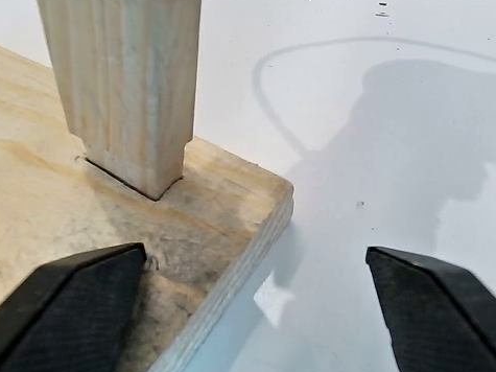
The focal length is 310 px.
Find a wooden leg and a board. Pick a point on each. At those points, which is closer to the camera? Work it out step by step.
Wooden leg: pixel (121, 19), depth ~ 8.0 cm
Board: pixel (9, 199), depth ~ 11.3 cm
Depths: 8.0 < 11.3
Closer to the camera: wooden leg
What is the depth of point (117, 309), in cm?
7.9
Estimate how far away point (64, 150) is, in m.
0.12
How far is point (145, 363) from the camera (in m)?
0.09
